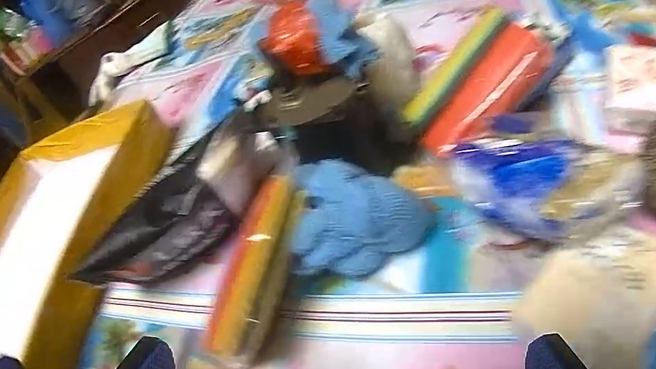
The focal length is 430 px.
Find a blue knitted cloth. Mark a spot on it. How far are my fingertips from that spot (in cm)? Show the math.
Where the fingertips would meet: pixel (355, 335), depth ~ 12.9 cm
Blue knitted cloth: pixel (362, 218), depth ~ 15.5 cm
Forward = object depth - fingertip depth = 15.5 - 12.9 = 2.6 cm
Right of the fingertips ~ 0.3 cm
Down from the fingertips ~ -3.6 cm
Distance = sqrt(forward**2 + right**2 + down**2) = sqrt(2.6**2 + 0.3**2 + (-3.6)**2) = 4.5 cm
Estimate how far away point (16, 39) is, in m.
1.415
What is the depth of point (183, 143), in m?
0.300
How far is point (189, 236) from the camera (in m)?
0.187
